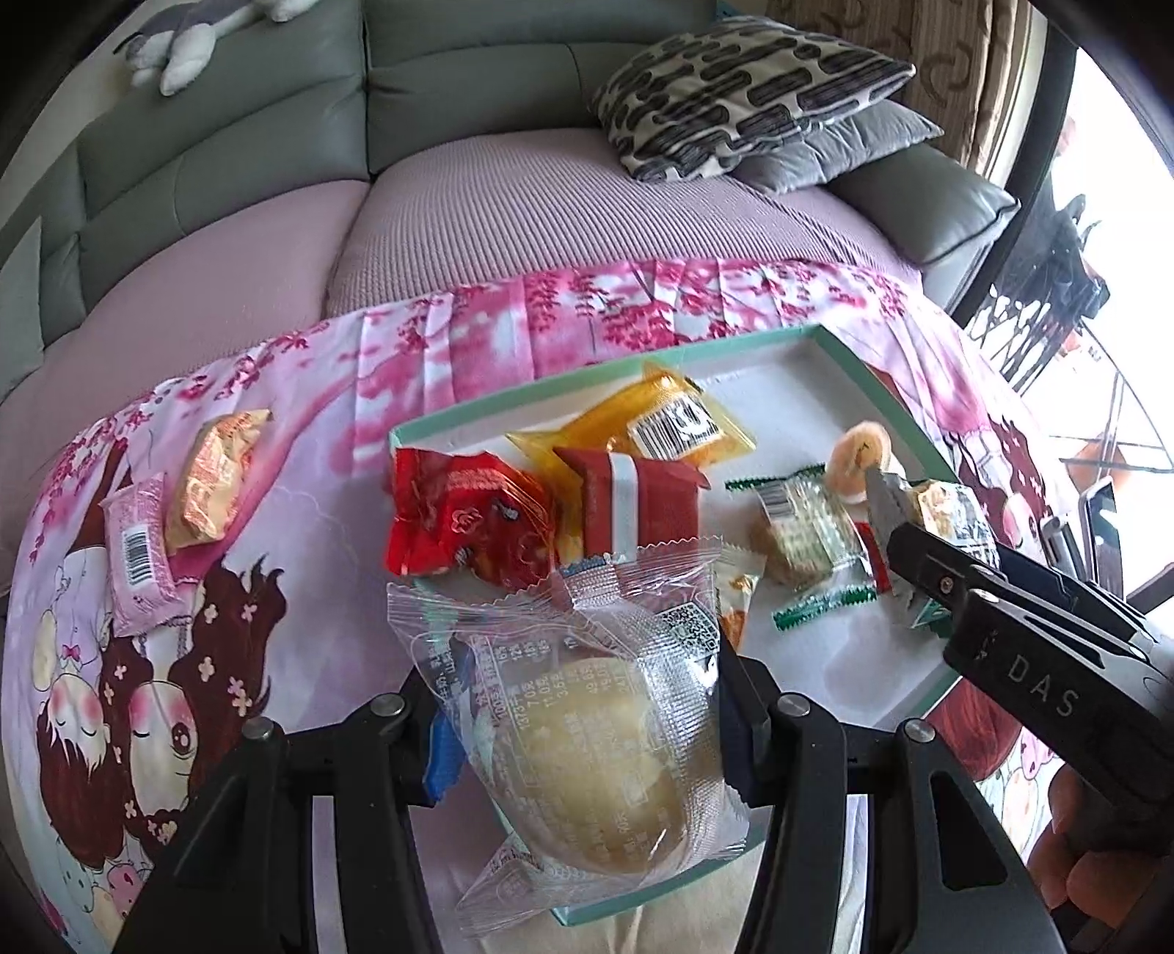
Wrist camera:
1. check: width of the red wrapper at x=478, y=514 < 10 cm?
Yes
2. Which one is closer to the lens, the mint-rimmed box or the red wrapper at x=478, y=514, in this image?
The red wrapper is nearer.
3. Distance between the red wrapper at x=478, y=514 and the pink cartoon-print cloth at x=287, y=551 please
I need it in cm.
The distance is about 12.7 cm.
